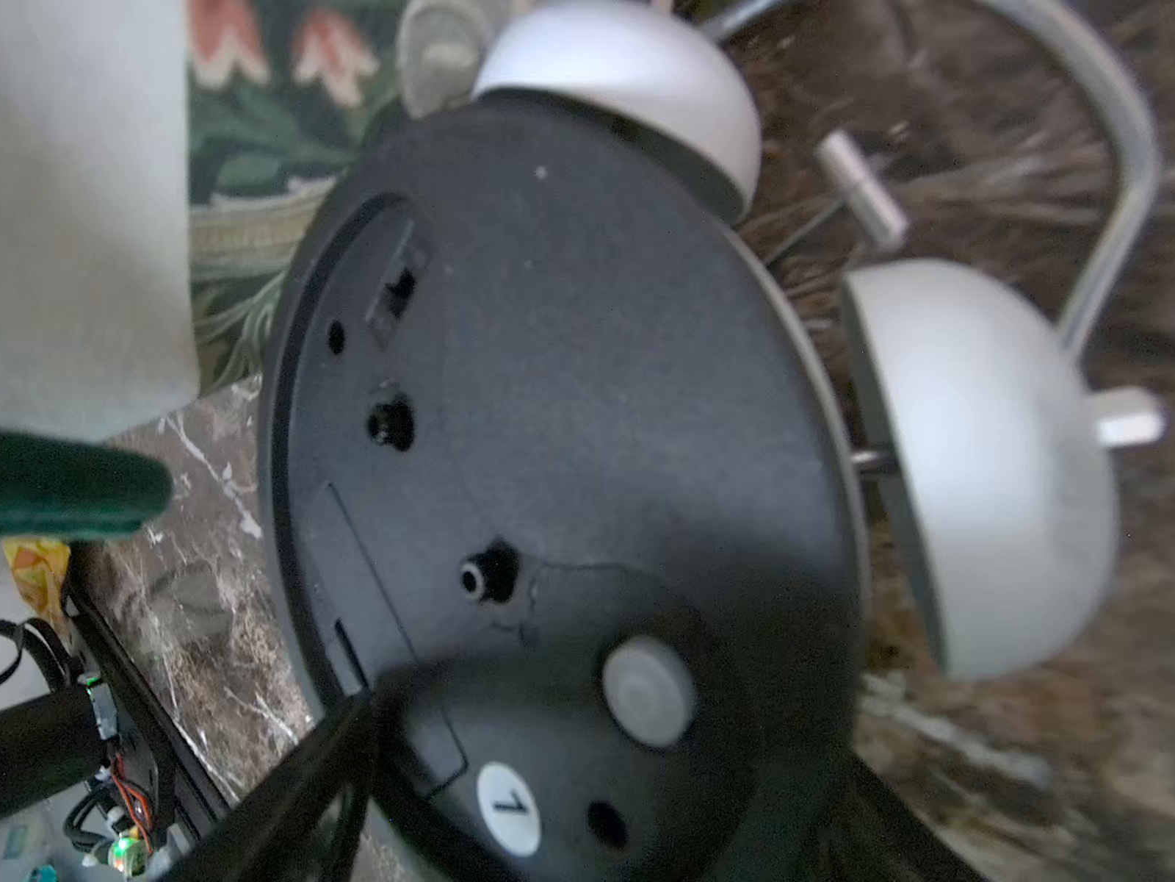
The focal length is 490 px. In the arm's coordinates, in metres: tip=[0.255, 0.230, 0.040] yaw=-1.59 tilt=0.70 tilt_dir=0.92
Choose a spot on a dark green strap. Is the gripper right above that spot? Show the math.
Dark green strap: at (4, 489)
Where the gripper would land: (571, 719)
Gap right in the picture ≈ -0.057 m
Gap up in the picture ≈ 0.044 m
Picture right, in the arm's axes = (cos(yaw), sin(yaw)) = (cos(-1.59), sin(-1.59)) = (-0.019, -1.000)
Picture up, in the arm's axes = (-sin(yaw), cos(yaw)) = (1.000, -0.019)
Move = gap right · picture right + gap up · picture up = -0.057 · (-0.019, -1.000) + 0.044 · (1.000, -0.019) = (0.045, 0.056) m
New position = tip + move = (0.255, 0.230) + (0.045, 0.056) = (0.300, 0.286) m
Length of the move = √(0.045² + 0.056²) = 0.072 m
Lined up (within 0.02 m)? 0.072 ≥ 0.02, so no
